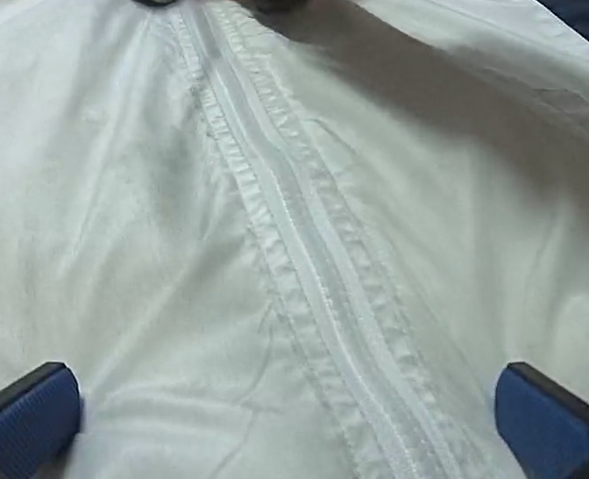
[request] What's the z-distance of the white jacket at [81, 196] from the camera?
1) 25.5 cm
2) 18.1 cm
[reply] 2
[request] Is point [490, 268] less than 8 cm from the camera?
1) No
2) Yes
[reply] 1
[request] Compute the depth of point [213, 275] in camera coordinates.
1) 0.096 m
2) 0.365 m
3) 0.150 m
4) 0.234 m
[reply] 3
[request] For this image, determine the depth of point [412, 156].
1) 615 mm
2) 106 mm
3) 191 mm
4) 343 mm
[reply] 3
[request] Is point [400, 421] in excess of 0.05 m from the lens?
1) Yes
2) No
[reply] 1
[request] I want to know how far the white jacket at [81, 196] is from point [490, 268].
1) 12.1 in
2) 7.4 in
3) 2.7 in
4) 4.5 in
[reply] 4
